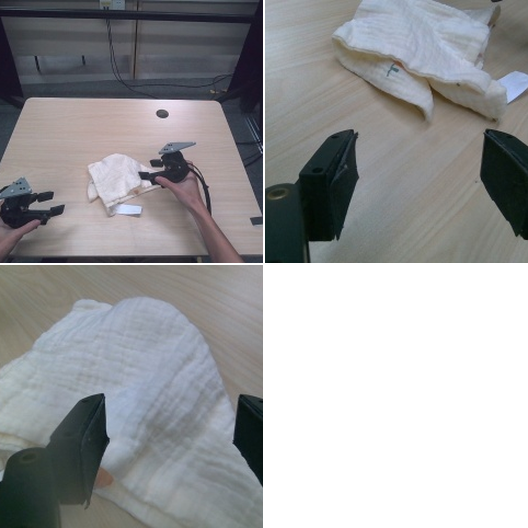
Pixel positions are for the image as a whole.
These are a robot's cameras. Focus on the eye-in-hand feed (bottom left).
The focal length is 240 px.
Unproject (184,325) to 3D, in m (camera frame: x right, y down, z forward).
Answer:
(0.039, -0.051, 0.170)

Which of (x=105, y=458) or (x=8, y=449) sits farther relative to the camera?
(x=8, y=449)

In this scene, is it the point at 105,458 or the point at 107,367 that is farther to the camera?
the point at 107,367

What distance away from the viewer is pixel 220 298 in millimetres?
229

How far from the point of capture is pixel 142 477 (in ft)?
0.488

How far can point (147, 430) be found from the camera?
0.449 feet

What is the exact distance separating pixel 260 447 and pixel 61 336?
6.58 inches

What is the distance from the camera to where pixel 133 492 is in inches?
5.74

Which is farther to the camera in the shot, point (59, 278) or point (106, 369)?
point (59, 278)

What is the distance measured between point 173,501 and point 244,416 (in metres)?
0.075

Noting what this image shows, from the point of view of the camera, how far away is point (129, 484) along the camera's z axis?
0.147 meters

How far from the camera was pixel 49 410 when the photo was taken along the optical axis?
176mm

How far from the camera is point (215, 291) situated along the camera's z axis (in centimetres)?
23.7

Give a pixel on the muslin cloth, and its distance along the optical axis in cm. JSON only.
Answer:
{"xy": [137, 401], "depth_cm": 14.6}

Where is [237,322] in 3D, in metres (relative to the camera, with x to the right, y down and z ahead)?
(0.095, -0.066, 0.206)

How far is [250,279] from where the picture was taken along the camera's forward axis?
0.770 feet

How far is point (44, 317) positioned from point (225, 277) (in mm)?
206

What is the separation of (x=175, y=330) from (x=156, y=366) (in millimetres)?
32
